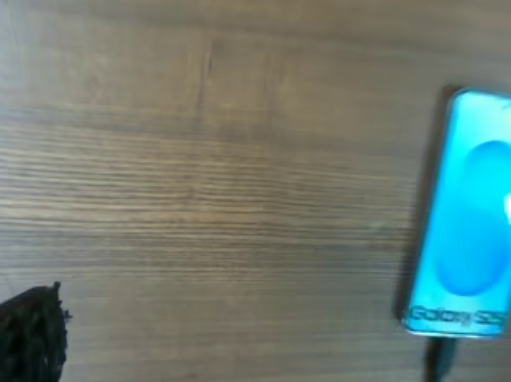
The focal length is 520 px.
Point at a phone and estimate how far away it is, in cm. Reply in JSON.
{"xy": [502, 129], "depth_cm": 29.4}
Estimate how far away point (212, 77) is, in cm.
25.4
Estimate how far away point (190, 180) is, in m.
0.258
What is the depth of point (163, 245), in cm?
25.8
